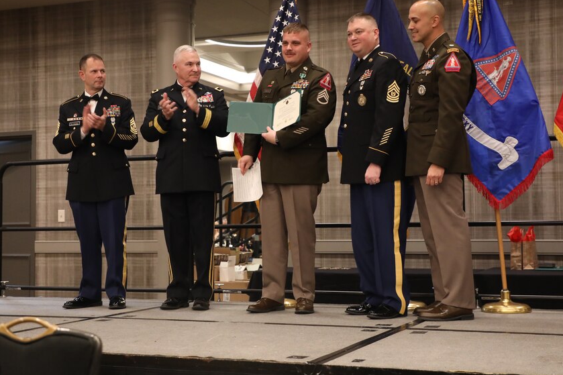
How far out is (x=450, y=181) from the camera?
350cm

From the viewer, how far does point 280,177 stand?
3.83m

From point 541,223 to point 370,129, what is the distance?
1042mm

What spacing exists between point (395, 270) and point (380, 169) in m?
0.49

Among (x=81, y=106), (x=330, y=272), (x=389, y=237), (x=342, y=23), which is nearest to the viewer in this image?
(x=389, y=237)

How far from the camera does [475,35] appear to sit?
4032 mm

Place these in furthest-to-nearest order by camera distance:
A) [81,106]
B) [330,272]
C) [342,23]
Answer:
[342,23]
[330,272]
[81,106]

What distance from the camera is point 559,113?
3890 mm

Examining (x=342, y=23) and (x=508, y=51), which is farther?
(x=342, y=23)

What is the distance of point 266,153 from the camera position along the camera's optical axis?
3.92 meters

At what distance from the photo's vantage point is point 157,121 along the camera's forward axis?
405 centimetres

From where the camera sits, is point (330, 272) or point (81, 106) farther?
point (330, 272)

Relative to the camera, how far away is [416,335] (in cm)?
298

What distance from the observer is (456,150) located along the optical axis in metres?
3.49

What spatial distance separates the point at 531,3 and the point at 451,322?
3.72 metres

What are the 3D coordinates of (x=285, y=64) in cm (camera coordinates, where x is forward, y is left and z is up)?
(405, -2, 66)

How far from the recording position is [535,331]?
10.2 feet

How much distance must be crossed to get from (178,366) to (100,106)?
2.09 metres

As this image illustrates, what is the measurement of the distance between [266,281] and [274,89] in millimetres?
1010

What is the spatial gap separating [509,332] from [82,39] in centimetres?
591

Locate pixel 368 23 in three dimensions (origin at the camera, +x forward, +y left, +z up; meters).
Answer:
(3.75, -0.43, 0.81)

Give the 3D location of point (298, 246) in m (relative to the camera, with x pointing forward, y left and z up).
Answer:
(3.84, -0.09, -0.30)
